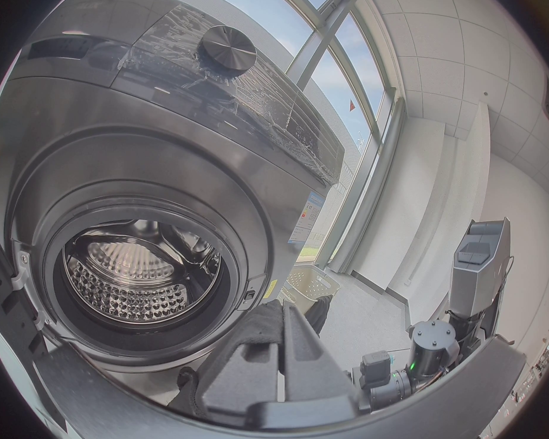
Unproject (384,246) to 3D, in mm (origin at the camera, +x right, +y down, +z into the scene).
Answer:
(1515, 377, 1823)

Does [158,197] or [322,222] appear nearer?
[158,197]

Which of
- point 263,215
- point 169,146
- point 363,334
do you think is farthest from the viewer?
point 363,334

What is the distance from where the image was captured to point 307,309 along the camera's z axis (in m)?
0.590

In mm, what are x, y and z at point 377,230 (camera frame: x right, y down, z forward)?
(1435, 145, 1887)

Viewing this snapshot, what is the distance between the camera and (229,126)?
0.147 m

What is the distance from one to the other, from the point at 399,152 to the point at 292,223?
7.906 ft

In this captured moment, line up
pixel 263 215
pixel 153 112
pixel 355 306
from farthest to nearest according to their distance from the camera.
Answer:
1. pixel 355 306
2. pixel 263 215
3. pixel 153 112

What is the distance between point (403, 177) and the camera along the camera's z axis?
1.651m

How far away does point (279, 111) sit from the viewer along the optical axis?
0.562 ft

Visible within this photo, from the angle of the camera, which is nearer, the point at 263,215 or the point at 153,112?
the point at 153,112

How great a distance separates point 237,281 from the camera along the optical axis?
0.262 metres

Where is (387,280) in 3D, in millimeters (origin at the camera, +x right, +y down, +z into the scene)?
(1592, 861, 1761)

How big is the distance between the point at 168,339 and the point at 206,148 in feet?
1.238

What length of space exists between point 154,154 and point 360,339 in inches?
55.68

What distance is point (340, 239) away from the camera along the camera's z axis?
6.475 feet

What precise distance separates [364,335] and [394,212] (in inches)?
62.64

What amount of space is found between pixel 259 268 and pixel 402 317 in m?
2.238

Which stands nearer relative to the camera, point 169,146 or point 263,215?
point 169,146

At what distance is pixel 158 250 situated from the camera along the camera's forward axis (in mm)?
415

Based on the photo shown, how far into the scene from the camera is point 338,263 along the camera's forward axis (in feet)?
6.498

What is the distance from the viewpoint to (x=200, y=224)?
0.587 ft

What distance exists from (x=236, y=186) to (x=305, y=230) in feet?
0.635
